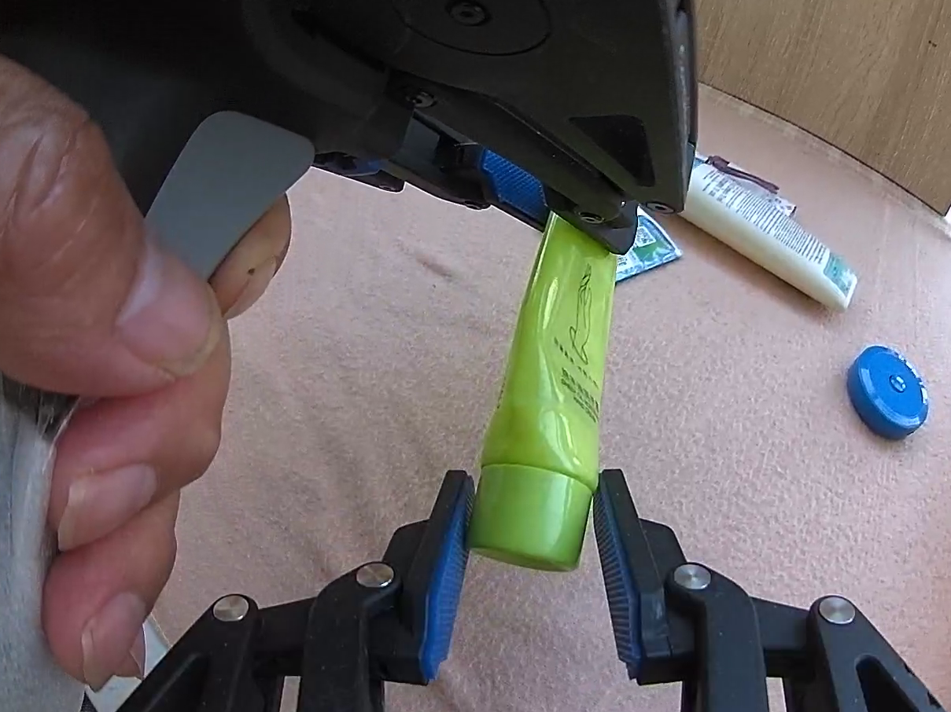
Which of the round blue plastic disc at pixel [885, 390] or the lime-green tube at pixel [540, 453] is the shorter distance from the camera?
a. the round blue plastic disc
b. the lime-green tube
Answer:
b
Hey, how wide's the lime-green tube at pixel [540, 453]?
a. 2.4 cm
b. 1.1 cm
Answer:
a
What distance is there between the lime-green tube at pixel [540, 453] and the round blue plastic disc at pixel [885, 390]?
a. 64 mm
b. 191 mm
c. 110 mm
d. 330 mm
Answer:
b
